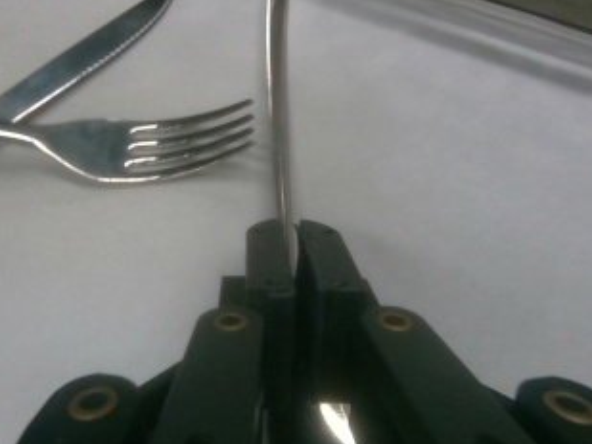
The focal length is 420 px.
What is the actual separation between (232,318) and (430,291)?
6.9 cm

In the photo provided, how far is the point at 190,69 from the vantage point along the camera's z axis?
0.147 m

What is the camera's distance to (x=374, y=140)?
0.139 m

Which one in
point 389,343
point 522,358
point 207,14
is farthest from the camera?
point 207,14

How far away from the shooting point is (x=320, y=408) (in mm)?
84

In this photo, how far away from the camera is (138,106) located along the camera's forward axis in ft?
0.459

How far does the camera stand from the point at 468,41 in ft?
0.513

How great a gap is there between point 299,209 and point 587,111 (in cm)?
10.0

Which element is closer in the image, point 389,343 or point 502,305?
point 389,343

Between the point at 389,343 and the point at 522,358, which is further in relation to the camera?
the point at 522,358

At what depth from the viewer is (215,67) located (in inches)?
5.82

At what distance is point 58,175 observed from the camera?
129mm

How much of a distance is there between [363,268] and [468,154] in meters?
0.052

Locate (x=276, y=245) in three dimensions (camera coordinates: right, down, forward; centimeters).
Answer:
(-0.4, 0.5, 9.1)

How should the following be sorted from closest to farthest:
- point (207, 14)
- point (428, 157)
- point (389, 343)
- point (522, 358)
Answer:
point (389, 343), point (522, 358), point (428, 157), point (207, 14)

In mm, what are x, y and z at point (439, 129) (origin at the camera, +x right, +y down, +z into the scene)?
(46, -30, 141)

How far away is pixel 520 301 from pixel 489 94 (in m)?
0.070

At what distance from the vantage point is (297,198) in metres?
0.129

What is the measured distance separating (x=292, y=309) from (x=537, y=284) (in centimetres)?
8.1

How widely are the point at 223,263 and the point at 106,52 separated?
93mm

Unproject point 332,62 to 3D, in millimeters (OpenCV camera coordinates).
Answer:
(12, -57, 151)

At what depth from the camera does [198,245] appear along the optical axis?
0.122 m
